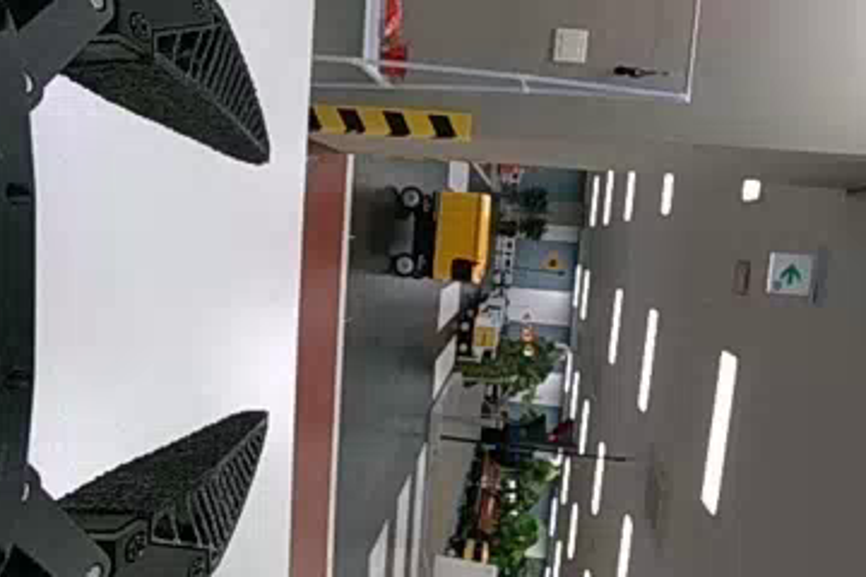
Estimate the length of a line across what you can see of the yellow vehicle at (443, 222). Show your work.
Physical span ≈ 69.1 cm
Opposite edges: (439, 277), (446, 191)
Span in pixels = sqrt((446 - 439)^2 + (277 - 191)^2) = 86 px
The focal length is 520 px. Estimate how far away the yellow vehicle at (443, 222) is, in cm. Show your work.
Distance = focal length * physical span / span in pixels = 520 * 69.1 / 86 = 417.8 cm
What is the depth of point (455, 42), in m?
2.07
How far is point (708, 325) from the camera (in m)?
4.59
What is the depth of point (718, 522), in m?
3.97
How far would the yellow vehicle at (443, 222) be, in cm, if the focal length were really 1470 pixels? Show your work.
Distance = focal length * physical span / span in pixels = 1470 * 69.1 / 86 = 1181.1 cm
